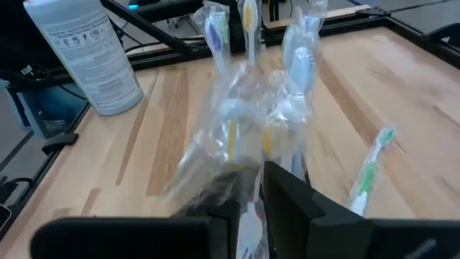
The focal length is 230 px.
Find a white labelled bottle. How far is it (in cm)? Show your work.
Position in the image: (90, 53)
Endpoints: (63, 64), (114, 30)
Span in the image = √((114 - 63)² + (64 - 30)²) = 61 px
Actual span ≈ 10.7 cm
Depth = focal length × actual span / span in the image = 230 × 10.7 / 61 = 40.3 cm
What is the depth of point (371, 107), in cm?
37.4
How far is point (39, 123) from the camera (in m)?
1.11
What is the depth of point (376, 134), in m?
0.33
